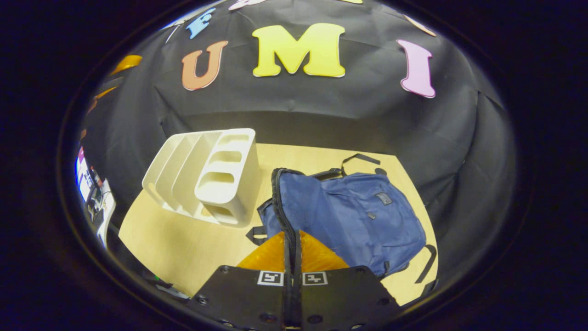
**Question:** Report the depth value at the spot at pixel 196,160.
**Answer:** 15.7 inches.

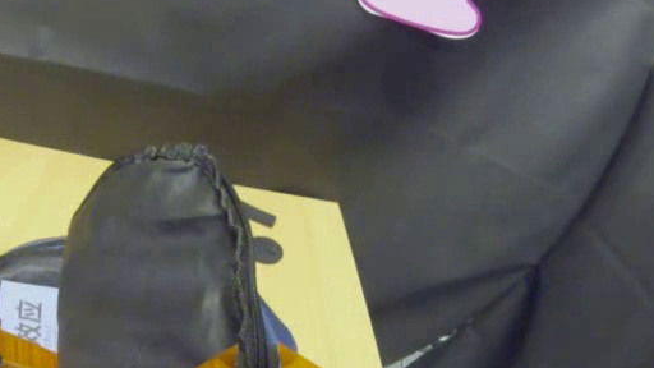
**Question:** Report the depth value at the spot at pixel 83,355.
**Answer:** 5.2 inches.

